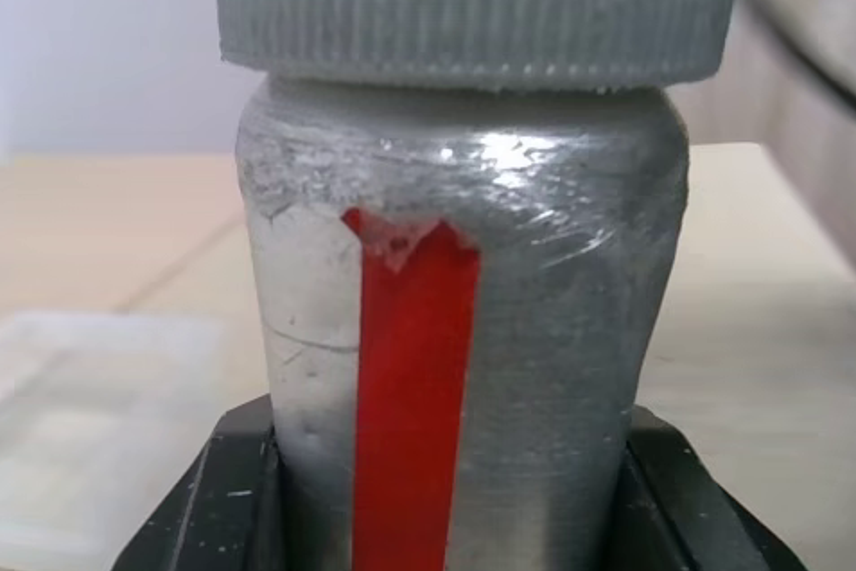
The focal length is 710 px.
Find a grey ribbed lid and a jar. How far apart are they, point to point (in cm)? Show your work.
Grey ribbed lid: pixel (478, 18), depth: about 5.5 cm
Jar: pixel (537, 297), depth: about 5.9 cm
Offset in the image plane: about 2.2 cm
Depth offset = 5.9 - 5.5 = 0.4 cm
Total distance = sqrt(offset in the image plane^2 + depth offset^2) = sqrt(2.2^2 + 0.4^2) = 2.2 cm
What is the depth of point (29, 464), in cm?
27.1
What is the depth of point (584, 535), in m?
0.074
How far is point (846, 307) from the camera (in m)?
0.343
